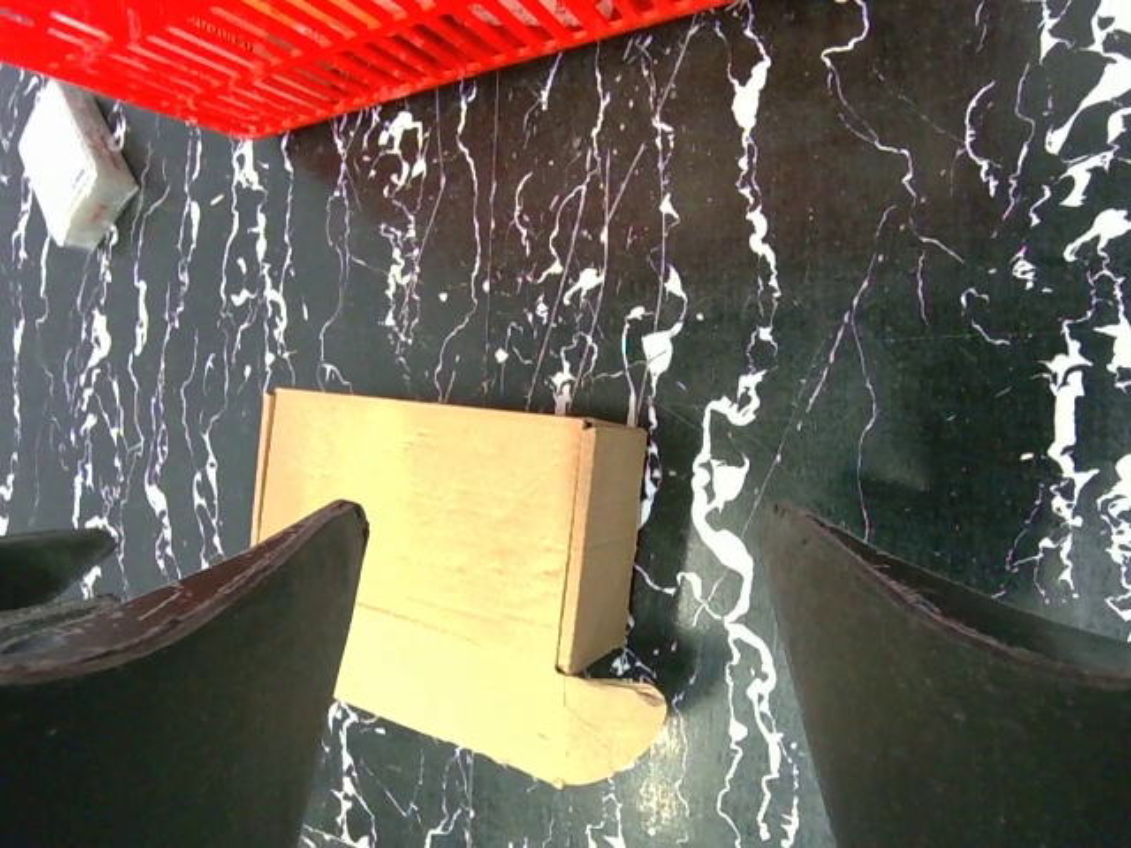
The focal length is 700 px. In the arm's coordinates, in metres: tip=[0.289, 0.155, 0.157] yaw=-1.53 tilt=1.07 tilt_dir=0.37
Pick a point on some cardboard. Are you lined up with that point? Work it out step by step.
Cardboard: at (497, 575)
Going straight down, the gripper lands at: (753, 515)
Offset right in the image ≈ -0.084 m
Offset up in the image ≈ -0.023 m
Image right, in the arm's axes = (cos(yaw), sin(yaw)) = (cos(-1.53), sin(-1.53)) = (0.041, -0.999)
Image up, in the arm's axes = (-sin(yaw), cos(yaw)) = (0.999, 0.041)
Move = offset right × image right + offset up × image up = -0.084 × (0.041, -0.999) + (-0.023) × (0.999, 0.041) = (-0.026, 0.083) m
New position = tip + move = (0.289, 0.155) + (-0.026, 0.083) = (0.263, 0.238) m
Length of the move = √((-0.026)² + 0.083²) = 0.087 m
Lined up (within 0.02 m)? 0.087 ≥ 0.02, so no
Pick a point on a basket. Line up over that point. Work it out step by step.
Basket: at (250, 69)
Going straight down, the gripper lands at: (753, 515)
Offset right in the image ≈ -0.210 m
Offset up in the image ≈ 0.212 m
Image right, in the arm's axes = (cos(yaw), sin(yaw)) = (cos(-1.53), sin(-1.53)) = (0.041, -0.999)
Image up, in the arm's axes = (-sin(yaw), cos(yaw)) = (0.999, 0.041)
Move = offset right × image right + offset up × image up = -0.210 × (0.041, -0.999) + 0.212 × (0.999, 0.041) = (0.203, 0.218) m
New position = tip + move = (0.289, 0.155) + (0.203, 0.218) = (0.492, 0.373) m
Length of the move = √(0.203² + 0.218²) = 0.298 m
Lined up before the move (within 0.02 m)? 0.298 ≥ 0.02, so no
